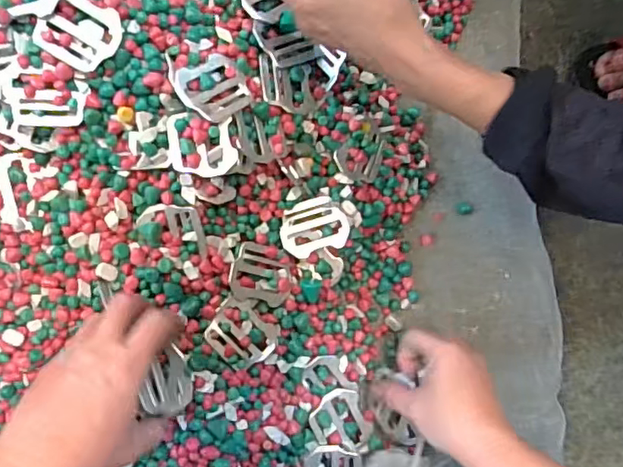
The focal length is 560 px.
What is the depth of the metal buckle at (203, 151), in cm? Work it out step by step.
Edges: (167, 152), (239, 152)
Real size ≈ 5.4 cm
Size in pixels = 239 - 167 = 72 px
Depth = focal length · real size / size in pixels = 560 · 5.4 / 72 = 42.0 cm
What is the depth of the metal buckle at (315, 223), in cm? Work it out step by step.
Edges: (280, 239), (349, 218)
Real size ≈ 6.2 cm
Size in pixels = √((349 - 280)² + (239 - 218)²) = 72 px
Depth = focal length · real size / size in pixels = 560 · 6.2 / 72 = 48.2 cm
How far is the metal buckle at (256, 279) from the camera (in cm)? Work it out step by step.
Edges: (272, 246), (272, 308)
Real size ≈ 5.1 cm
Size in pixels = 308 - 246 = 62 px
Depth = focal length · real size / size in pixels = 560 · 5.1 / 62 = 46.1 cm
